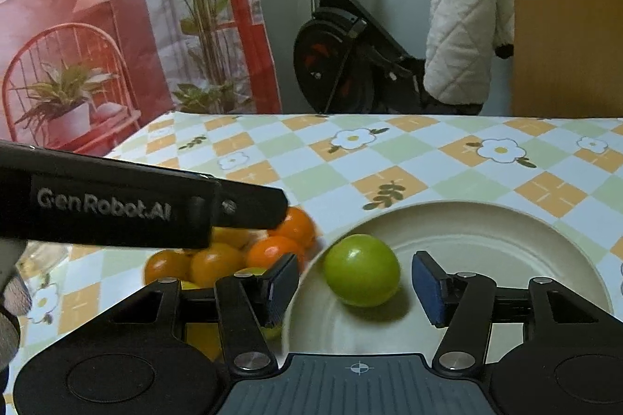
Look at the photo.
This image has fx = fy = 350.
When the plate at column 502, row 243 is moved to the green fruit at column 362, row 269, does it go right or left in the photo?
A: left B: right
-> A
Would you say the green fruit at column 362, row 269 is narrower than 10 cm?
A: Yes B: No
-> A
